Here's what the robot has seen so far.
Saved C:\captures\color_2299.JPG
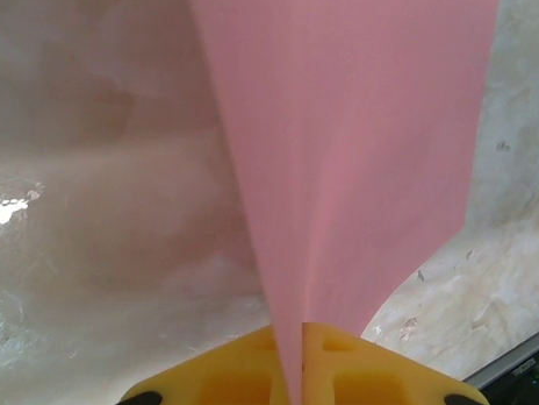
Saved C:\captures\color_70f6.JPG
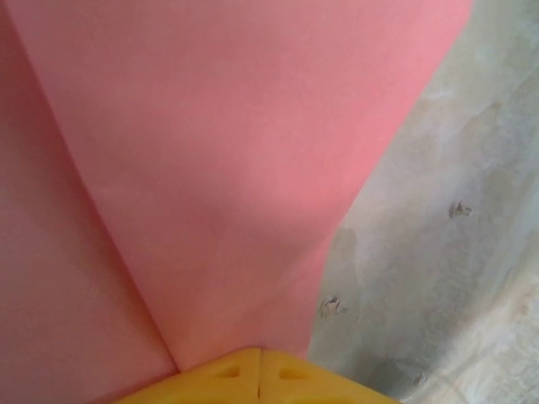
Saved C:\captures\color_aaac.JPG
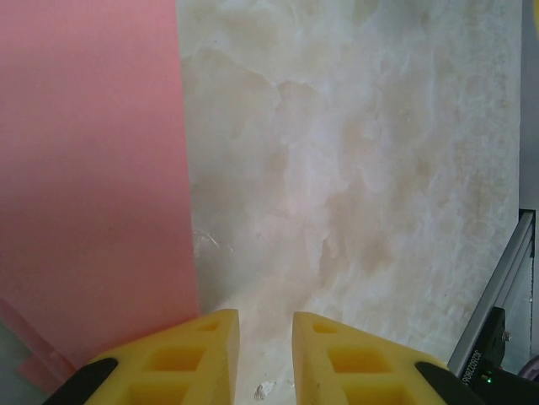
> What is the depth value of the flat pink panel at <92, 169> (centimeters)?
7.4cm
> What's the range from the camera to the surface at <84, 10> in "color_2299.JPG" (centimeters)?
9.7cm
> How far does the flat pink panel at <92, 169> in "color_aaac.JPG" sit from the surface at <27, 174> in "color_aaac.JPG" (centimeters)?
1.2cm
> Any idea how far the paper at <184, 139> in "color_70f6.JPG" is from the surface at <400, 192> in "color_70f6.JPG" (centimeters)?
6.2cm
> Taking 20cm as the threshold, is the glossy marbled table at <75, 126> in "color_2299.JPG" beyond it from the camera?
No
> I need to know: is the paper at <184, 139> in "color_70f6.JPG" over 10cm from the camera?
No
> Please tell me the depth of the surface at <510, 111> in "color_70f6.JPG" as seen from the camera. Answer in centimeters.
12.9cm
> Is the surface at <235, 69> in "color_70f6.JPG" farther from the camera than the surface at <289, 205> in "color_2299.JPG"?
No
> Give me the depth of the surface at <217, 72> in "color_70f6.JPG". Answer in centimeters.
6.1cm
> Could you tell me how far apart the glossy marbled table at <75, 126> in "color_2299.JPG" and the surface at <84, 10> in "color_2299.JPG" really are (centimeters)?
2.6cm
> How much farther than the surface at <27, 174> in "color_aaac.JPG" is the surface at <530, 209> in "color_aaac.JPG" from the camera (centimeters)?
43.5cm
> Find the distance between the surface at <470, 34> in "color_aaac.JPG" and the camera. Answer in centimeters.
23.9cm
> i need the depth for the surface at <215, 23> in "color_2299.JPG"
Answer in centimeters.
11.3cm
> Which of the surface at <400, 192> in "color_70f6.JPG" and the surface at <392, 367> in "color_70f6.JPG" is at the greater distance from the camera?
The surface at <392, 367> in "color_70f6.JPG"
